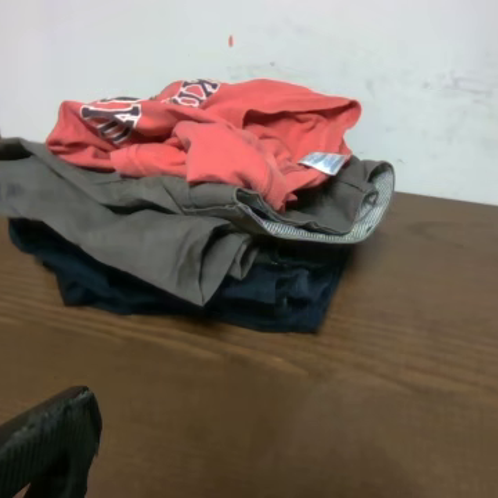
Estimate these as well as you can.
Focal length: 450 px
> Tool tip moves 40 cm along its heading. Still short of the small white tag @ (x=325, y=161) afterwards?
No
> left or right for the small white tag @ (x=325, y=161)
Right
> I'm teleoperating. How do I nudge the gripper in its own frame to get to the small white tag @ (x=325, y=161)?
Right by 1 cm, down by 3 cm and forward by 30 cm
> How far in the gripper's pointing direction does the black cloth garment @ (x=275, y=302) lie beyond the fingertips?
Approx. 21 cm
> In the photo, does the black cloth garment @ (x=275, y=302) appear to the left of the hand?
Yes
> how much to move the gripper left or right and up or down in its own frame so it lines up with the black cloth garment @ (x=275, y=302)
Left by 3 cm and down by 11 cm
